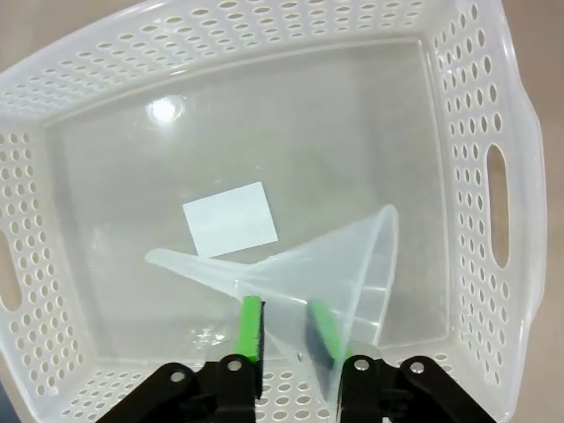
In reality, the white paper label is 3.6 cm wide.
